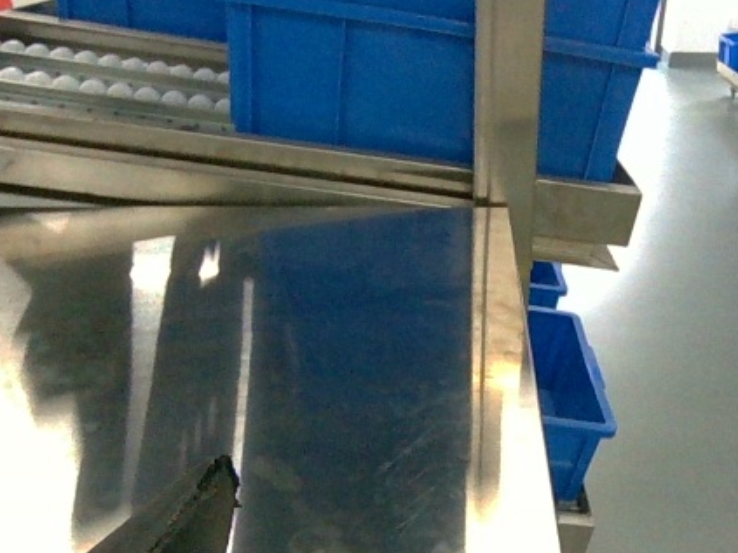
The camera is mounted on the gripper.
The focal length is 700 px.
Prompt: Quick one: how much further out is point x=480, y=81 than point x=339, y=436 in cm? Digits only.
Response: 26.5

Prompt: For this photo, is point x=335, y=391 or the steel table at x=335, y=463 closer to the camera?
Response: steel table at x=335, y=463

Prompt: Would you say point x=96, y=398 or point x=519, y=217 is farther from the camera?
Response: point x=519, y=217

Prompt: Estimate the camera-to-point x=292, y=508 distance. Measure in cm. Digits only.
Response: 37.5

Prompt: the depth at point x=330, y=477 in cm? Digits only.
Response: 39.6

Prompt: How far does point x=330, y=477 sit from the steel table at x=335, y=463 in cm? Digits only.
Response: 1.1

